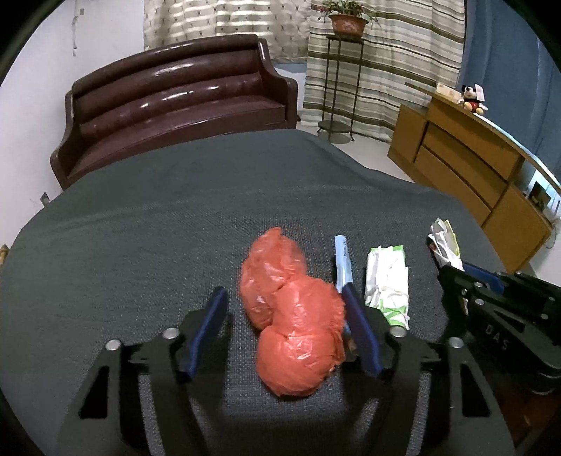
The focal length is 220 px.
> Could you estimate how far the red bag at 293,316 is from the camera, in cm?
Roughly 9.0 cm.
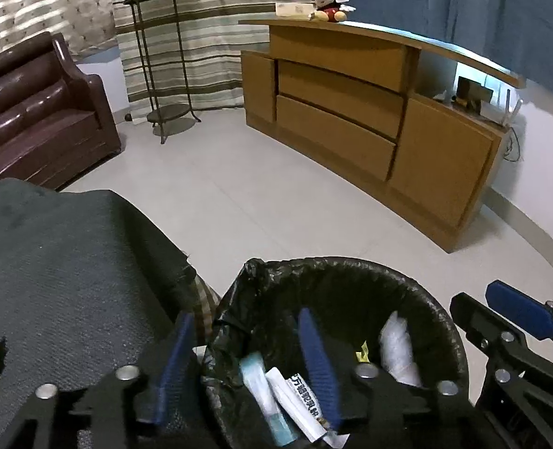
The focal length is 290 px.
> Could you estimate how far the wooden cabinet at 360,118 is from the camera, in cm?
Roughly 94.9 cm.
